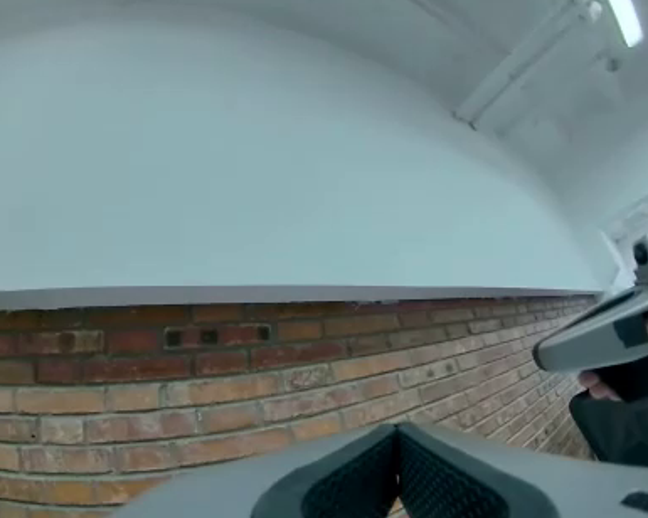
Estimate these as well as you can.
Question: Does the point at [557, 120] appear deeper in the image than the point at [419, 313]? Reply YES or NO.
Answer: YES

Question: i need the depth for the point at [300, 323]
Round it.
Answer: 61 centimetres

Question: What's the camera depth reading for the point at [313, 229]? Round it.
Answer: 59 centimetres

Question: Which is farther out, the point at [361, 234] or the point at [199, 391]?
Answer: the point at [361, 234]

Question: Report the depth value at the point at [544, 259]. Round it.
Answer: 106 centimetres

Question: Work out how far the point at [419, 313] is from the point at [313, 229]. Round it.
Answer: 42 centimetres

